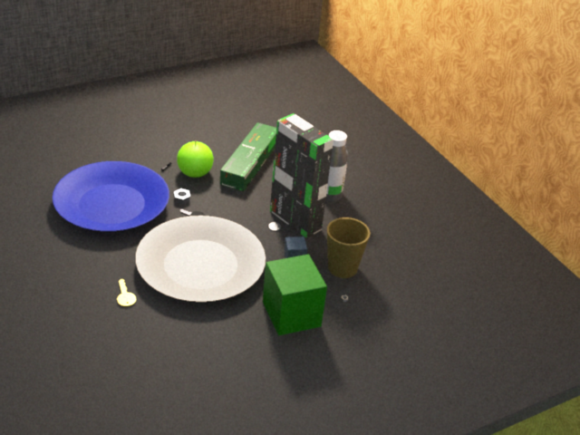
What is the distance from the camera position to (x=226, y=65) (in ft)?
6.461

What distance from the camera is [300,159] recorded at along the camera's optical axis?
145.6 cm

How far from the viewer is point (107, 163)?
1.613 metres

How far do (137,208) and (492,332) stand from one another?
0.630m

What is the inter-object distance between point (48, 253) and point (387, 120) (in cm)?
75.5

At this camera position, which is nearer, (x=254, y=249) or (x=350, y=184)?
(x=254, y=249)

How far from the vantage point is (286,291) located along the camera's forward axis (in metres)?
1.299

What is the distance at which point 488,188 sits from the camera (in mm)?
1696

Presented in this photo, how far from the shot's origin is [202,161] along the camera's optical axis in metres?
1.603

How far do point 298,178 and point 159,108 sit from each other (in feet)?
1.516

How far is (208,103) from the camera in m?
1.841

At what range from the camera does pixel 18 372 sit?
4.105 ft

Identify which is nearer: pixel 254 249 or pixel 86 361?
pixel 86 361

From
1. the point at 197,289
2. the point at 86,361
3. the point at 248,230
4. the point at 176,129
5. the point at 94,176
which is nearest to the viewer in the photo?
the point at 86,361

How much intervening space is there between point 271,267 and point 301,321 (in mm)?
92

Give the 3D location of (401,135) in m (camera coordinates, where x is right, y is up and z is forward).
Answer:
(0.225, 0.165, 1.805)

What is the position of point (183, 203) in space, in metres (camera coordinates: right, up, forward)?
(-0.187, 0.025, 1.572)
